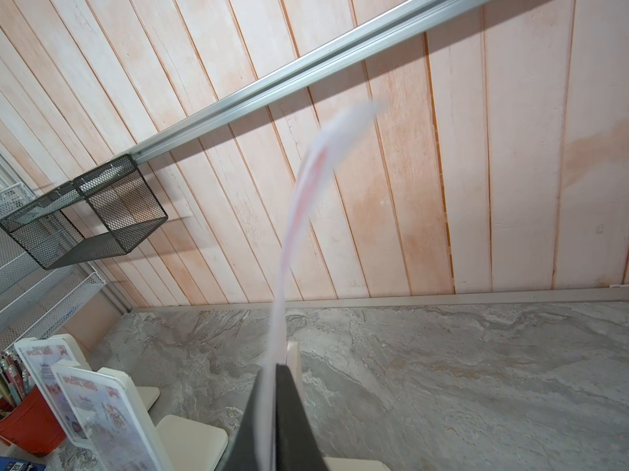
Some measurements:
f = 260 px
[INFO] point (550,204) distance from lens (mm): 371
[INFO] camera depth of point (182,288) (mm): 691
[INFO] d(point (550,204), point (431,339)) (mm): 218
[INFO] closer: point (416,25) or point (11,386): point (416,25)
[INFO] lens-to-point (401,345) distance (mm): 420
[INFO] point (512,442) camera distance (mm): 306
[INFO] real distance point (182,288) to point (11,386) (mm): 361
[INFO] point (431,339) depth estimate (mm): 414
